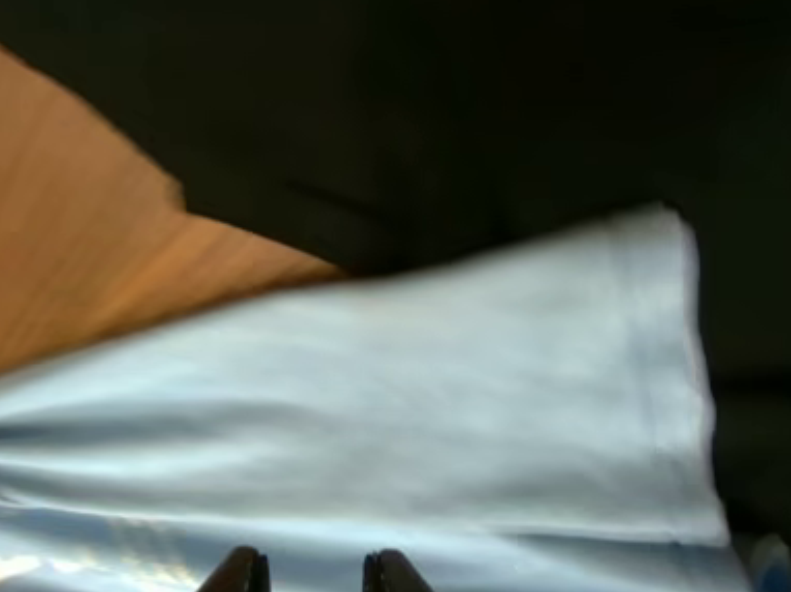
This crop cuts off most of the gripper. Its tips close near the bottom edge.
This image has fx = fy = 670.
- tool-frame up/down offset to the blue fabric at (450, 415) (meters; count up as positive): -0.054
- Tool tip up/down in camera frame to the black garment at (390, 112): up
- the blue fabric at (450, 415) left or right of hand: right
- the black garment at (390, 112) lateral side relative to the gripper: right
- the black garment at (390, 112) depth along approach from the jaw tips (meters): 0.130
